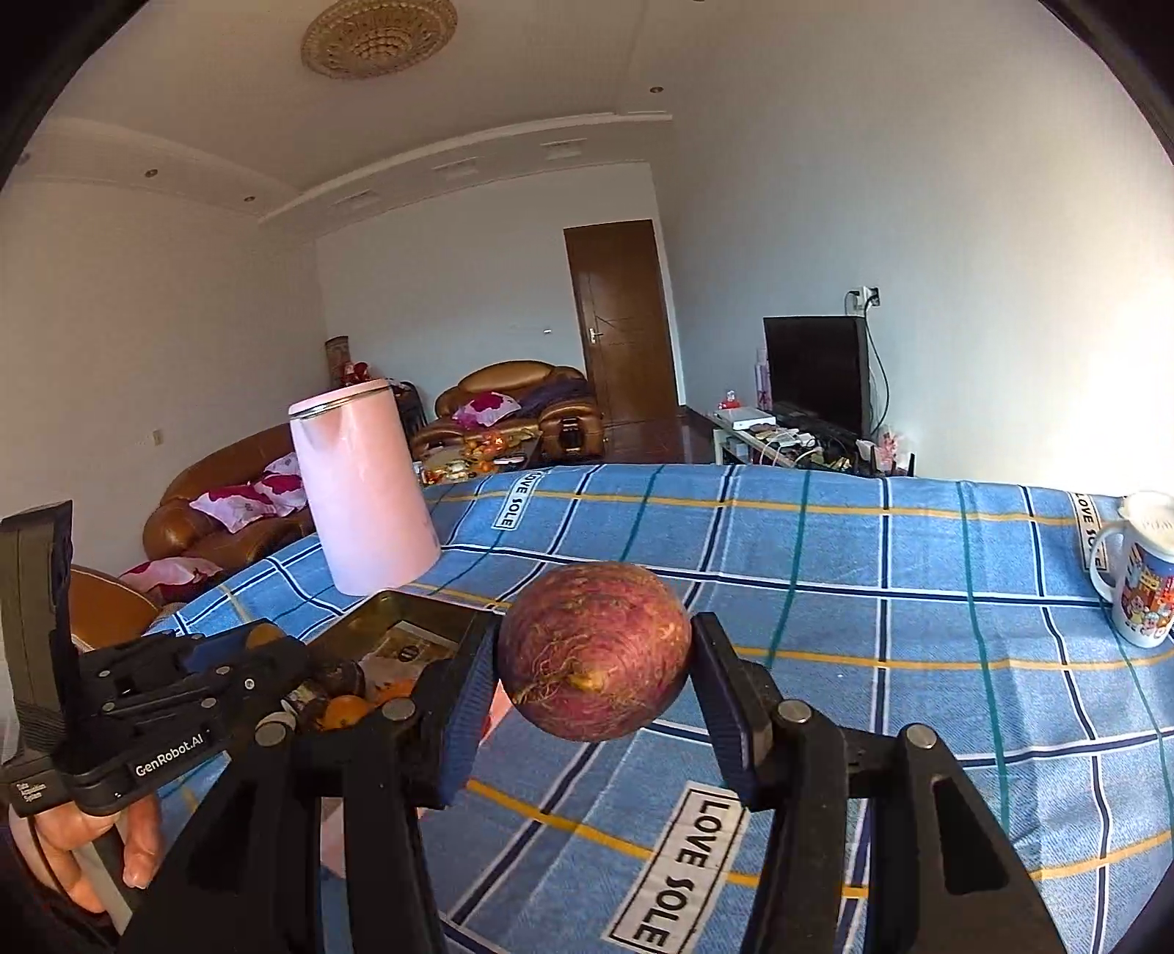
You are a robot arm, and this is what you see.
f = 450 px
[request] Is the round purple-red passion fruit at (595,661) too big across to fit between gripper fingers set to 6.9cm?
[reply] nope
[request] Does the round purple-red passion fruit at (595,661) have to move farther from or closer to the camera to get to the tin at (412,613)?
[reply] farther
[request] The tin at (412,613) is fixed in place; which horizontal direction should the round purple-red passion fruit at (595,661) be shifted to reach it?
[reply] left
